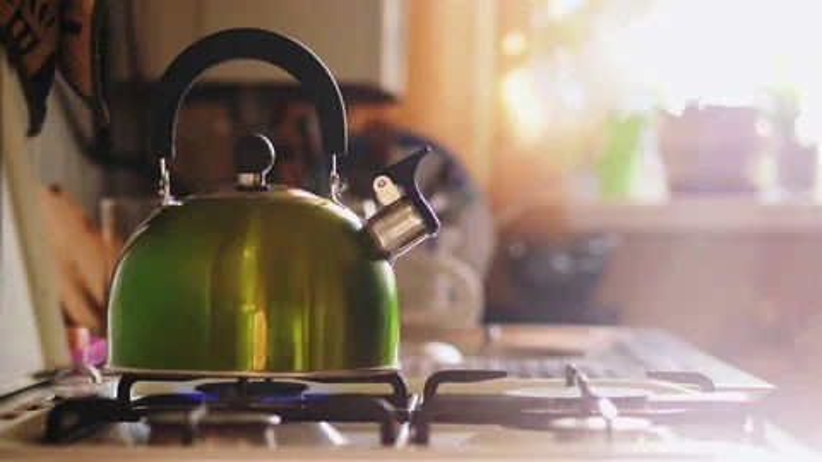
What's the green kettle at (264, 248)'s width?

0.22 m

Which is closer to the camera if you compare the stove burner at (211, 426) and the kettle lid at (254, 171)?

the stove burner

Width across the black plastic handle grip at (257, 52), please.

0.12 m

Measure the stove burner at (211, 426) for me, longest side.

0.08 m

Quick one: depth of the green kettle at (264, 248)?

1.34 m

